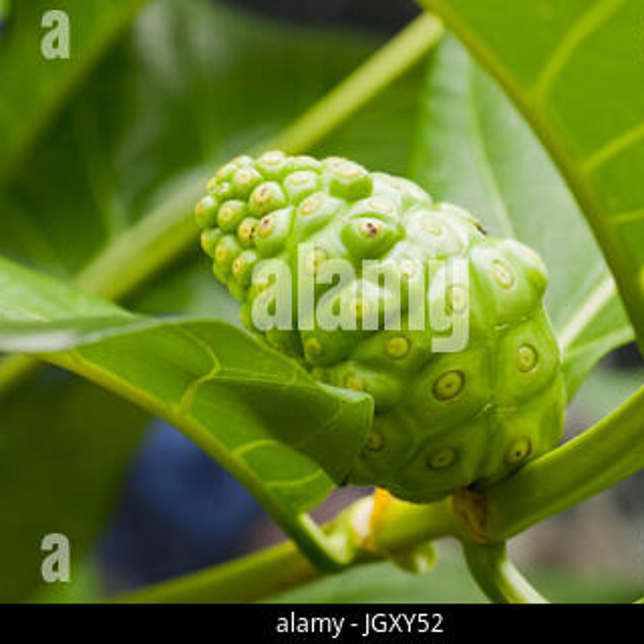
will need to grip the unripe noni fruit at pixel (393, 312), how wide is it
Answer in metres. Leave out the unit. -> 0.040
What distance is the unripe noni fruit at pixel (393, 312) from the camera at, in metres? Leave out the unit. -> 0.243
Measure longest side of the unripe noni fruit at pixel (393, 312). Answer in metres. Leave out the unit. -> 0.065
